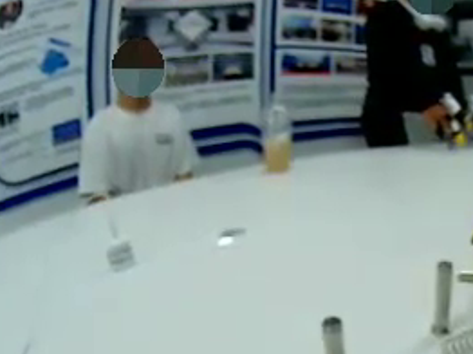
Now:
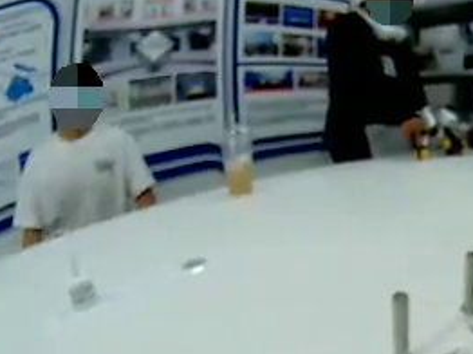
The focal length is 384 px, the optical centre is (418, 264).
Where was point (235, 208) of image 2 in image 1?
[272, 185]
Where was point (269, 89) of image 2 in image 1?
[307, 72]
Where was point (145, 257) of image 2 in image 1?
[182, 226]
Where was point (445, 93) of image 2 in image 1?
out of view
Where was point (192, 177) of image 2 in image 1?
[227, 156]
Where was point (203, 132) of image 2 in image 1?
[238, 112]
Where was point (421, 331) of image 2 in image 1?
[460, 302]
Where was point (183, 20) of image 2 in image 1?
[221, 2]
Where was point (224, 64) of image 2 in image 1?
[262, 46]
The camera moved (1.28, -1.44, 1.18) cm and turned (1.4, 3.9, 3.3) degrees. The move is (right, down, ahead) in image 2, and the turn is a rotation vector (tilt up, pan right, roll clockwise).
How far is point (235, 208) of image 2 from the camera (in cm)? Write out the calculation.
In image 1: (272, 185)
Lens distortion: too large to triangulate
Depth ≈ 76.4 cm
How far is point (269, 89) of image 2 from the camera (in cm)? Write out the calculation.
In image 1: (307, 72)
Lens distortion: too large to triangulate
Depth ≈ 213.0 cm
